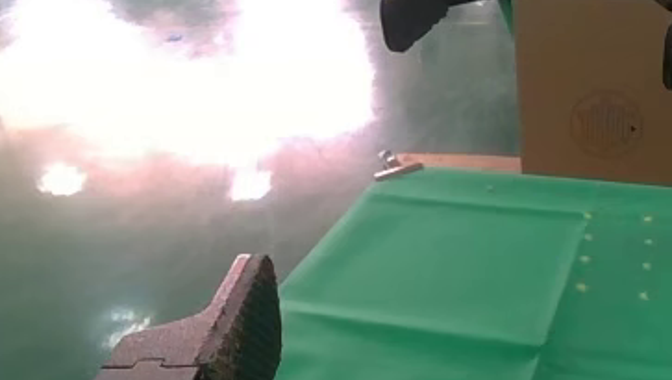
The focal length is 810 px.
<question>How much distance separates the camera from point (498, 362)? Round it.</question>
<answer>Depth: 0.88 m.</answer>
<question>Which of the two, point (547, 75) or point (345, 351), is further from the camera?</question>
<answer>Point (547, 75) sits farther back.</answer>
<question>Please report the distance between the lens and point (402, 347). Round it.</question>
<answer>It's 0.92 m away.</answer>
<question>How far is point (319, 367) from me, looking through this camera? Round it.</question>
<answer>Its depth is about 0.91 m.</answer>
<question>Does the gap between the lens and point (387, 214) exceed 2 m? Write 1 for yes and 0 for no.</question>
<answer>0</answer>
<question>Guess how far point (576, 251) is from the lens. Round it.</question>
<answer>1.04 m.</answer>
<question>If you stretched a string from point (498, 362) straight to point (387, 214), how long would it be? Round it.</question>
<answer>Close to 0.34 m.</answer>
